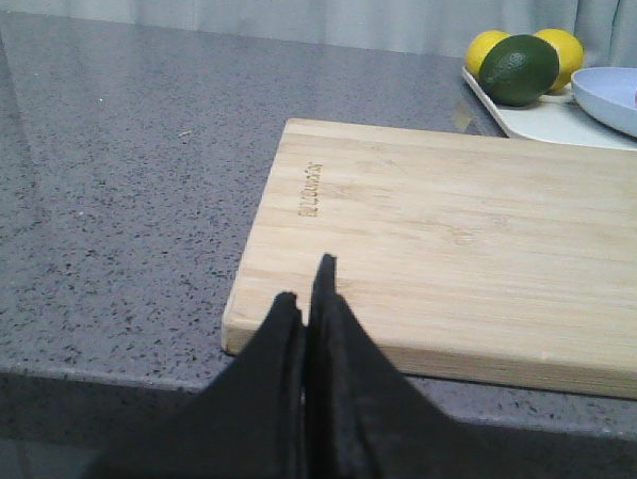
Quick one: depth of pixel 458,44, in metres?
0.73 metres
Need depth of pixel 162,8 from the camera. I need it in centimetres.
73 centimetres
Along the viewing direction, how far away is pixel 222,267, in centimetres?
25 centimetres
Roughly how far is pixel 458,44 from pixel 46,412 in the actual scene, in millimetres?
700 millimetres
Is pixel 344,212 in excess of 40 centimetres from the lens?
No
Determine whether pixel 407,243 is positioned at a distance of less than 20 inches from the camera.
Yes
